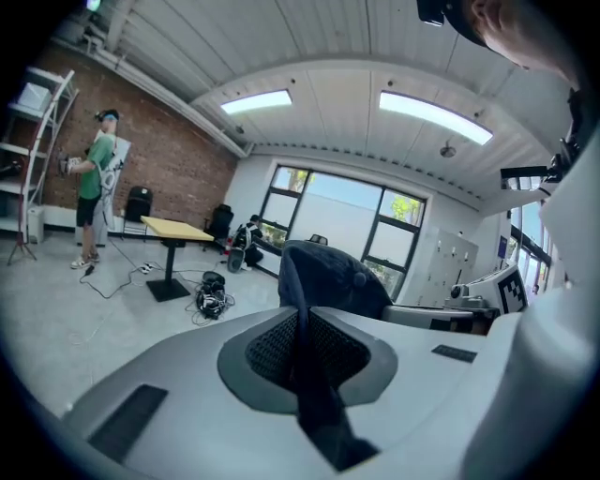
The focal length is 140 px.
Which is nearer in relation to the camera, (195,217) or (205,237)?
(205,237)

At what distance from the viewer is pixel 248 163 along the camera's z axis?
3388mm

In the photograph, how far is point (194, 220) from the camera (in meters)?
2.91

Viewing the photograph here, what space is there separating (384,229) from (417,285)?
1226mm

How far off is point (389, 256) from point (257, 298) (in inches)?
98.24

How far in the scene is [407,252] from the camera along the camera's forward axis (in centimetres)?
242.4

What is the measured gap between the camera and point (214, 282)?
1523mm

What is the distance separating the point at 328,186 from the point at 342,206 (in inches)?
22.64

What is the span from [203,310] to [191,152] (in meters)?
3.07

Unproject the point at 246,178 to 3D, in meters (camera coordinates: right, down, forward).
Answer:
(-1.440, -1.547, 3.385)

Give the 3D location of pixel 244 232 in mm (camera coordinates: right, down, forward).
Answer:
(-1079, -117, 2556)

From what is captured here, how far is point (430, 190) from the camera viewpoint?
2.08 meters

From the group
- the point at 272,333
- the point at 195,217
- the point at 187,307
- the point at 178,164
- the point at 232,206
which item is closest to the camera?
the point at 272,333

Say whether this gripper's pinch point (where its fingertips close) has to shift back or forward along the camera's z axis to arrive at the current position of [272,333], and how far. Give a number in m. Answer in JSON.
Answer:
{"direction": "back", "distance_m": 0.043}

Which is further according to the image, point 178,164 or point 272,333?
point 178,164

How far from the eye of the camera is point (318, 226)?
3033 mm

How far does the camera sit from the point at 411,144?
1594 mm

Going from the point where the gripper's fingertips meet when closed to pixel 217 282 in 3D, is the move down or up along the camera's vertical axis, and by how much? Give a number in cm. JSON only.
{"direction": "down", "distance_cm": 49.3}

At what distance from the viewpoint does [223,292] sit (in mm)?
1449

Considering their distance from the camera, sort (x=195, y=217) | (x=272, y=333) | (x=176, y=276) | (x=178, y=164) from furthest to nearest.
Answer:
(x=195, y=217)
(x=178, y=164)
(x=176, y=276)
(x=272, y=333)

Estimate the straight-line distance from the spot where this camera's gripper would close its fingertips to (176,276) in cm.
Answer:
219.4

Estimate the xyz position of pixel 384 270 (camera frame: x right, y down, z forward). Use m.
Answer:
(1.638, 0.638, 2.540)

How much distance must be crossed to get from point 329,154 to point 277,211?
172.1 cm

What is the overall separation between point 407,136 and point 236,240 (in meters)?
3.27

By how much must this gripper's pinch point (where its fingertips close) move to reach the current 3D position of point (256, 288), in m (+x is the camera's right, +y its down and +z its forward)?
(-0.738, 0.755, 2.052)

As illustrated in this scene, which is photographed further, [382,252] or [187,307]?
[382,252]

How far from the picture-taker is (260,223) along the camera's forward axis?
3.46 metres
